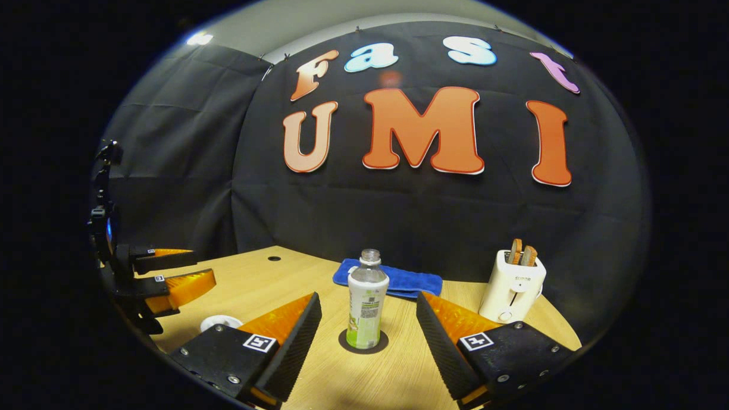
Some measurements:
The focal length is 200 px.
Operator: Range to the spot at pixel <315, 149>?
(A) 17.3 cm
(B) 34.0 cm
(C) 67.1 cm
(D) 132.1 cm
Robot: C
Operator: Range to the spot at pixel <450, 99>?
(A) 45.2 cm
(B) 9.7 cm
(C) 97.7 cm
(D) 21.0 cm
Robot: A
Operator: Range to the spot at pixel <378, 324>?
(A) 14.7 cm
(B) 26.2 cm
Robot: B
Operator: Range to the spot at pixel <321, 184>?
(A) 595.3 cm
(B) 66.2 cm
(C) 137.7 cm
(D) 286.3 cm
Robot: B
